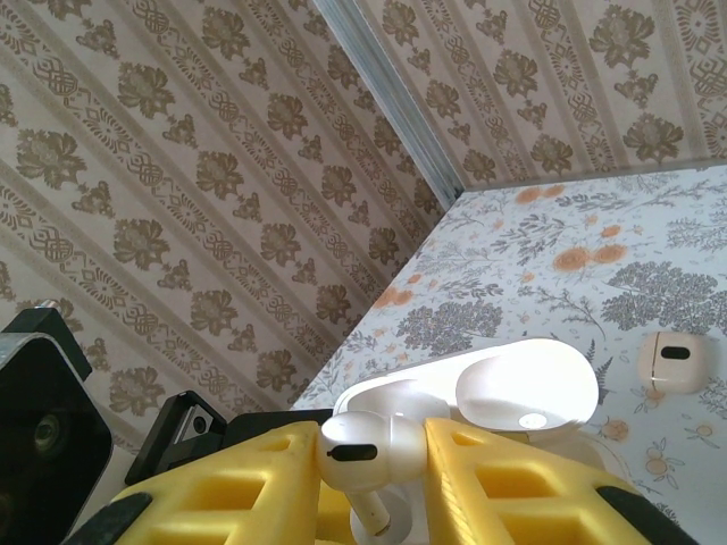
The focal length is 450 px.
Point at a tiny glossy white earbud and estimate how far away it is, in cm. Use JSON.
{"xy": [353, 451], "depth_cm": 8.1}
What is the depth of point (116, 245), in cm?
55.7
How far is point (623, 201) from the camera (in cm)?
53.6
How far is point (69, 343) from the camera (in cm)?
11.1
